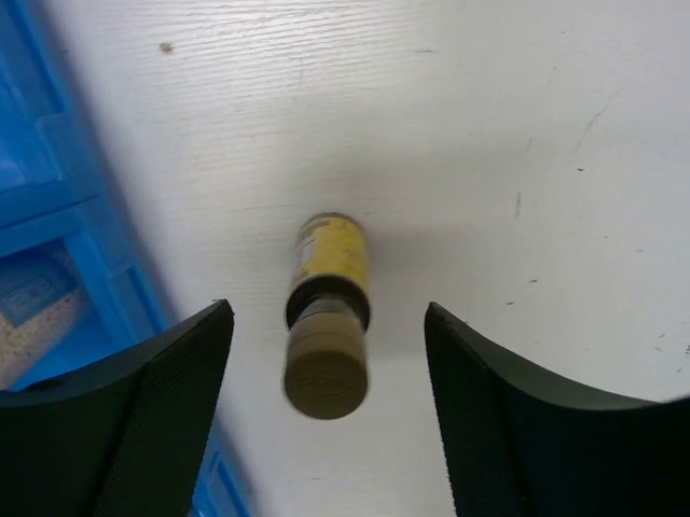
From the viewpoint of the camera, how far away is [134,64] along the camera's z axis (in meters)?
0.234

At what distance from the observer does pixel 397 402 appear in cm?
32.0

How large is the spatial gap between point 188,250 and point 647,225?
0.302 metres

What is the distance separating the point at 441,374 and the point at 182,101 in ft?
0.694

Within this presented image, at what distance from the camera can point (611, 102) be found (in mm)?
248

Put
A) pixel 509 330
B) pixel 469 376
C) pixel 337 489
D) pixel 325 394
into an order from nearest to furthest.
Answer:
pixel 469 376, pixel 325 394, pixel 509 330, pixel 337 489

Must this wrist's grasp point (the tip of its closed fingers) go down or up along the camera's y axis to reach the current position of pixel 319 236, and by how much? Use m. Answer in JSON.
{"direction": "up", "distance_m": 0.031}

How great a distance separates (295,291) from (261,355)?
146 mm

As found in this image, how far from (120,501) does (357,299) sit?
10.8cm

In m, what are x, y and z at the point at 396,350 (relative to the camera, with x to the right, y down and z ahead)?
(0.037, 0.062, 0.304)

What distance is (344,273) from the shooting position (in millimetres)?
177

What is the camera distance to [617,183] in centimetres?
26.5

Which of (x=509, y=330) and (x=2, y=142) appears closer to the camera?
(x=2, y=142)

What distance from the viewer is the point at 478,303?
29.2 centimetres

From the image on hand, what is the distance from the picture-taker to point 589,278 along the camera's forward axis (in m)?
0.288

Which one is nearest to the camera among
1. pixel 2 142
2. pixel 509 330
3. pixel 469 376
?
pixel 469 376

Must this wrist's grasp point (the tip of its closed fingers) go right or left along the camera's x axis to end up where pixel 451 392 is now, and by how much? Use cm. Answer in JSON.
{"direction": "right", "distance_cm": 3.5}

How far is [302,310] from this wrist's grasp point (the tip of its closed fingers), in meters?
0.020

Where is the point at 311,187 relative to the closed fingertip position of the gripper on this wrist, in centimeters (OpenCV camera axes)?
(-1.5, -6.4, 11.2)

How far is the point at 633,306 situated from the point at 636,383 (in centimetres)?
6.9

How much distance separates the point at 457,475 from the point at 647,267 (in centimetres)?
25.6

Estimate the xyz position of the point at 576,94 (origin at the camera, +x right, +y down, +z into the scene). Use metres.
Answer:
(0.136, -0.101, 0.246)

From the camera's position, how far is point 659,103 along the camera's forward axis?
0.249 meters

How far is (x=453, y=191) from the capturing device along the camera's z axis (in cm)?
26.4

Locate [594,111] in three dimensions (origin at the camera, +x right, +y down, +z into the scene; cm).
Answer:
(14.9, -9.2, 25.0)

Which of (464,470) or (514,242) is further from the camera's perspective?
(514,242)

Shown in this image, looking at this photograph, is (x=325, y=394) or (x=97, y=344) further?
(x=97, y=344)
